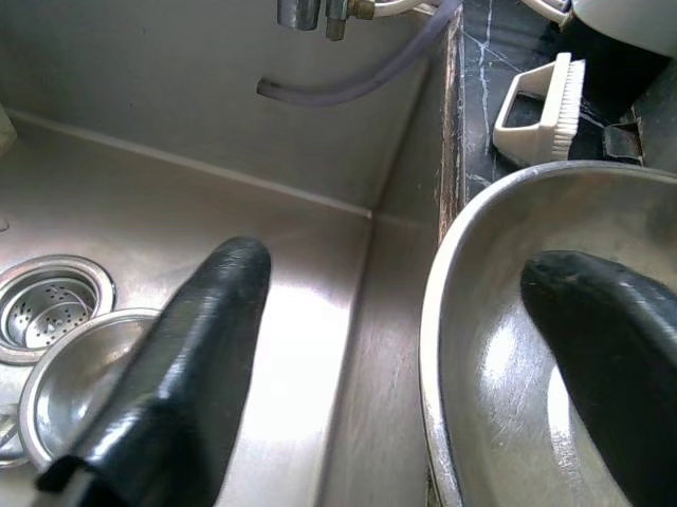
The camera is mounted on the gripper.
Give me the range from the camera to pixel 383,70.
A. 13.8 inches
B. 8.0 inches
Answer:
A
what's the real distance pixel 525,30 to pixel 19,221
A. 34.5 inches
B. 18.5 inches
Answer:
B
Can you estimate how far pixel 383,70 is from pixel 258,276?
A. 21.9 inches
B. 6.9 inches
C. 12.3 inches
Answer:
C
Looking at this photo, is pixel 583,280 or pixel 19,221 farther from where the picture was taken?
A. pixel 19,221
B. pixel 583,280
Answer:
A
